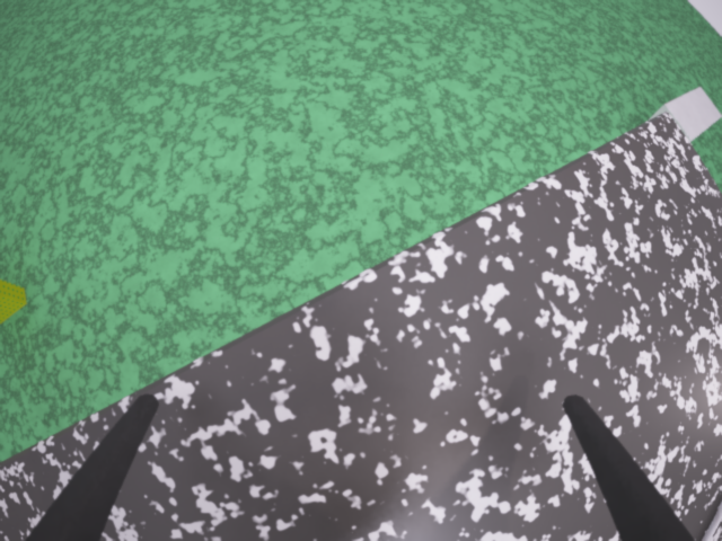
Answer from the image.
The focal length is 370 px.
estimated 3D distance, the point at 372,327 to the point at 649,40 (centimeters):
285
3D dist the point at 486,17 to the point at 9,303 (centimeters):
237
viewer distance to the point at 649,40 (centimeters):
159
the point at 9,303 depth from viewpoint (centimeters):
91
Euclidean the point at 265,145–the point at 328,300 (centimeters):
120
